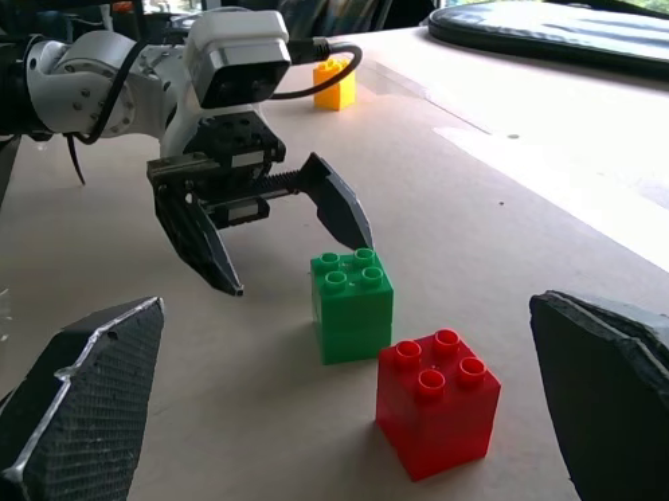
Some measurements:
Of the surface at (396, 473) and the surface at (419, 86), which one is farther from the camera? Looking at the surface at (419, 86) and the surface at (396, 473), the one further back is the surface at (419, 86).
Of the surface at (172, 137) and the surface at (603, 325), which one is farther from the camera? Looking at the surface at (603, 325) and the surface at (172, 137), the one further back is the surface at (172, 137).
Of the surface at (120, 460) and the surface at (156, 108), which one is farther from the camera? Looking at the surface at (156, 108) and the surface at (120, 460), the one further back is the surface at (156, 108).
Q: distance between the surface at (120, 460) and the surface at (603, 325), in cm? The surface at (120, 460) and the surface at (603, 325) sit about 7.5cm from each other.
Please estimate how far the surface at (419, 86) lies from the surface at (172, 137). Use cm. distance from the surface at (419, 86) to the surface at (172, 137) is roughly 35.2cm
